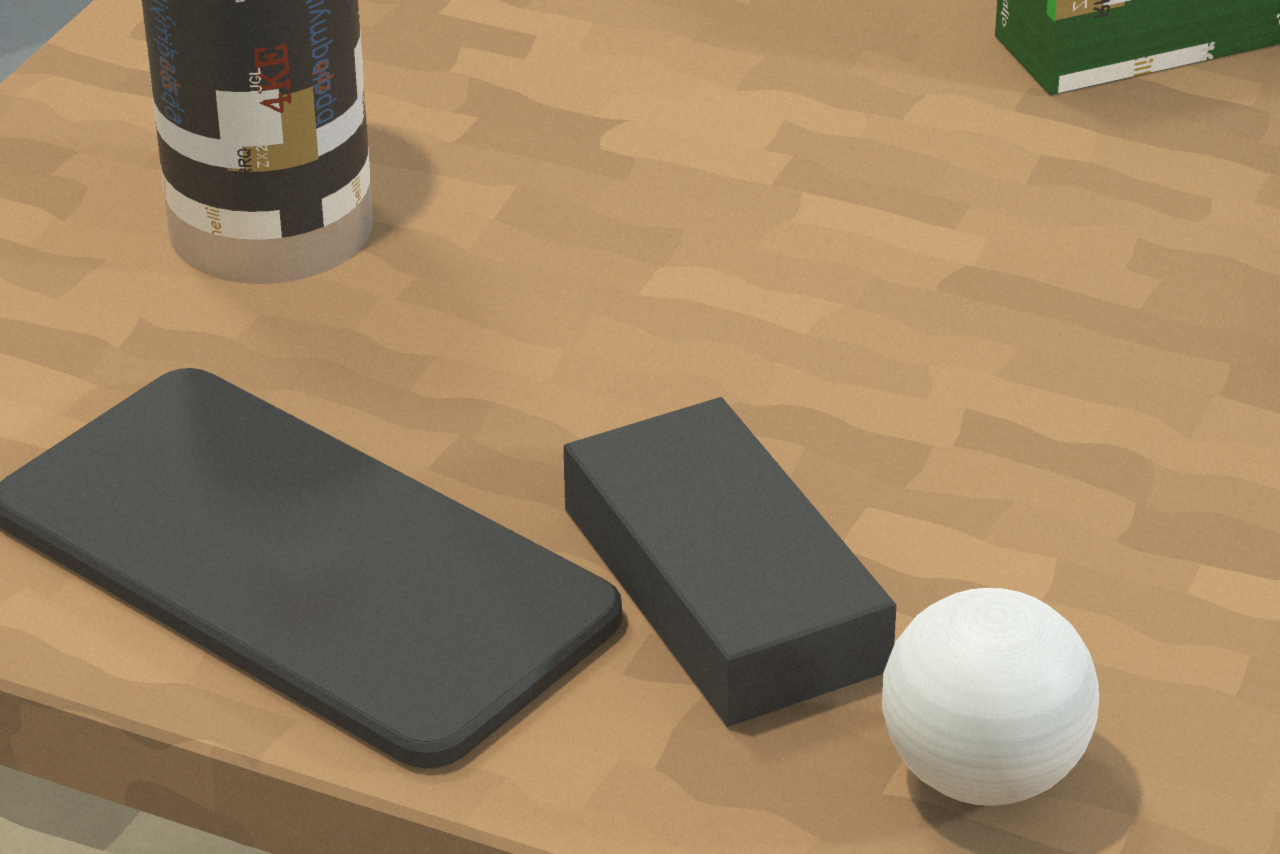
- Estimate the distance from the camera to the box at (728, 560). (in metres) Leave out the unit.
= 0.795
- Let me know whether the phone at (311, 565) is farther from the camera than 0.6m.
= yes
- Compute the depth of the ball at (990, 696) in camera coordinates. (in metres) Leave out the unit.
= 0.728
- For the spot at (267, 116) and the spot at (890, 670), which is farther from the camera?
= spot at (267, 116)
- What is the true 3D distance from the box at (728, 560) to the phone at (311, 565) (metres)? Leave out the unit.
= 0.104
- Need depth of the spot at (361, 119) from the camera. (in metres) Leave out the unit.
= 0.920
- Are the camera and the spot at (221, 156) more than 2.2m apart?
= no
